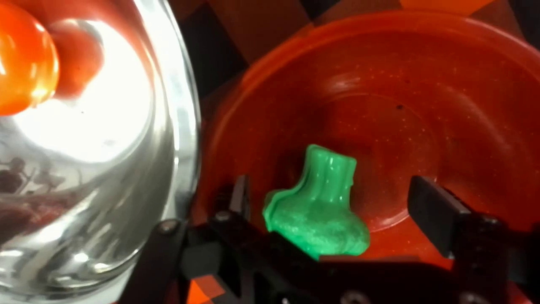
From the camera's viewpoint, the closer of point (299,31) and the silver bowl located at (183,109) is the silver bowl located at (183,109).
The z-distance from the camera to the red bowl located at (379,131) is 17.1cm.
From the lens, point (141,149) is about 19.3cm away.
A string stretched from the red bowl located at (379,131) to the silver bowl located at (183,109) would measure 10.7cm.
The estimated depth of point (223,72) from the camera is 17.4cm.
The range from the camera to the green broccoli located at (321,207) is 15.3cm.
